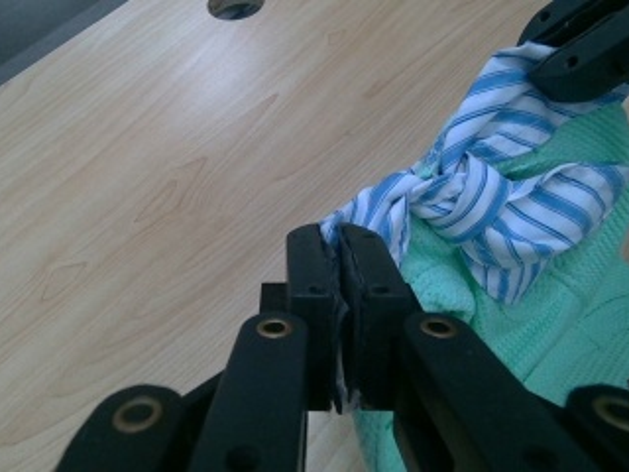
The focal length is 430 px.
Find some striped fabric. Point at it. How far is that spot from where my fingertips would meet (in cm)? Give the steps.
Where the fingertips would meet: pixel (321, 264), depth: about 11.4 cm
Striped fabric: pixel (512, 221), depth: about 11.4 cm
Forward = object depth - fingertip depth = 11.4 - 11.4 = 0.0 cm
Right of the fingertips: about 5.1 cm
Down from the fingertips: about -1.1 cm
Straight-line distance = sqrt(forward^2 + right^2 + down^2) = sqrt(0.0^2 + 5.1^2 + (-1.1)^2) = 5.2 cm
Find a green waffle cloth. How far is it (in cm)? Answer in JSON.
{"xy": [602, 327], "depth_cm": 20.3}
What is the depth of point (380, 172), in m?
0.263
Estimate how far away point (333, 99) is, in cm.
29.6
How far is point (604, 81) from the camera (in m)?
0.117
